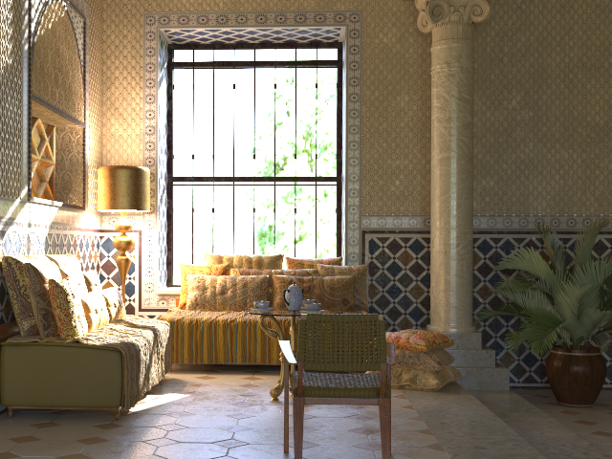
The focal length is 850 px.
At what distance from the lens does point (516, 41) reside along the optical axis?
12734 mm

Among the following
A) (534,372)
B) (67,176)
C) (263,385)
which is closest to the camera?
(263,385)

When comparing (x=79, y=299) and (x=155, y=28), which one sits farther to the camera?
(x=155, y=28)

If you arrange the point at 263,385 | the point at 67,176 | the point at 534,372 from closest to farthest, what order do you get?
the point at 263,385, the point at 67,176, the point at 534,372

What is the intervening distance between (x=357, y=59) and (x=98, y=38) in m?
3.85

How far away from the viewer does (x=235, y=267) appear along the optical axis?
12320 millimetres

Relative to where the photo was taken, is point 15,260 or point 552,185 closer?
point 15,260

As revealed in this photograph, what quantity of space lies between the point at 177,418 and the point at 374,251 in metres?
5.20

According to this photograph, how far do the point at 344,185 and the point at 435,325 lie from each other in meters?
2.52

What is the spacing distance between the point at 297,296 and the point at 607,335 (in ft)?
18.4

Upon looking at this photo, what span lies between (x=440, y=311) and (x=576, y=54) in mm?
4321

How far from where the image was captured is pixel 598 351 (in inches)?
441

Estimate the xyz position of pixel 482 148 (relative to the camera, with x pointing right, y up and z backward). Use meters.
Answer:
(2.58, 1.18, -12.71)

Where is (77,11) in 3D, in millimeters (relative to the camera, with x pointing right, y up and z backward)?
(-3041, 2901, -11157)

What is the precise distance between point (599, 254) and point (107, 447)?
8357 millimetres

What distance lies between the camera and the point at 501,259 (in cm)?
1267

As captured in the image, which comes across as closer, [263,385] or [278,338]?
[278,338]

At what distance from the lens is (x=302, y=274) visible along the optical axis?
39.8ft

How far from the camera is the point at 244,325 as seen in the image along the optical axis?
37.0ft

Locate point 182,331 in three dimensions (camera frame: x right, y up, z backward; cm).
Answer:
(-167, -137, -1127)

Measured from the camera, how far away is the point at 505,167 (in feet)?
41.7

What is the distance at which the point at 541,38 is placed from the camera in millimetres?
12749

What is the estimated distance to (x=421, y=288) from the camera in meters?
12.7
